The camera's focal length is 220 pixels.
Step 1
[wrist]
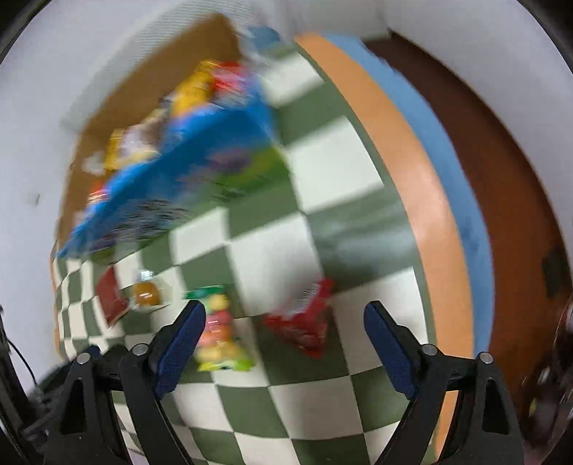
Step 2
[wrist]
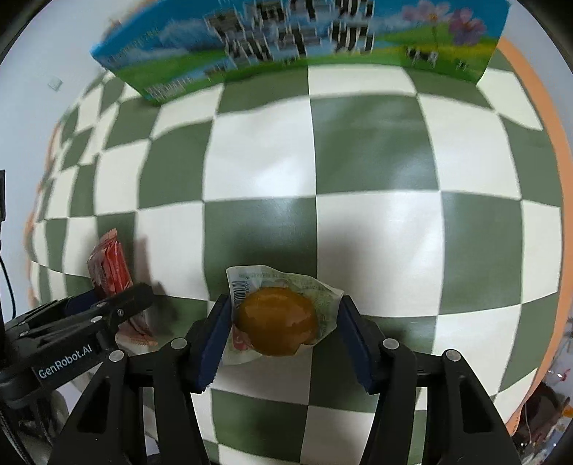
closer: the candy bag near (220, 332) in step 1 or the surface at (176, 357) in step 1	surface at (176, 357) in step 1
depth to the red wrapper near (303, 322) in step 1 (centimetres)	14.8
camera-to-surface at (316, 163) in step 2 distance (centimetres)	14.9
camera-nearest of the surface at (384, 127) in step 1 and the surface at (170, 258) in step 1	surface at (384, 127) in step 1
